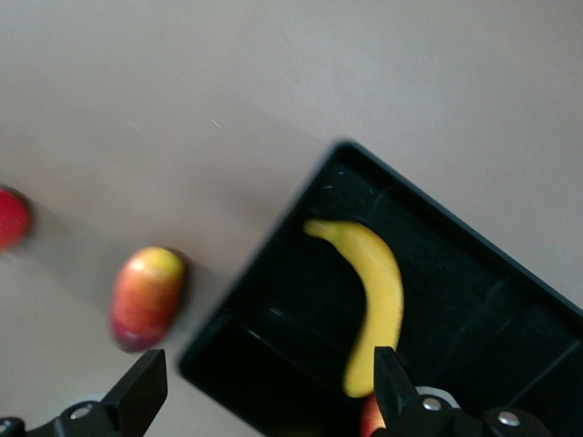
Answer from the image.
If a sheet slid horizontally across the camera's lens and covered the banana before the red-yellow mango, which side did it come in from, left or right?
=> Right
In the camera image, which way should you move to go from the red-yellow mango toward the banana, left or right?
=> Right
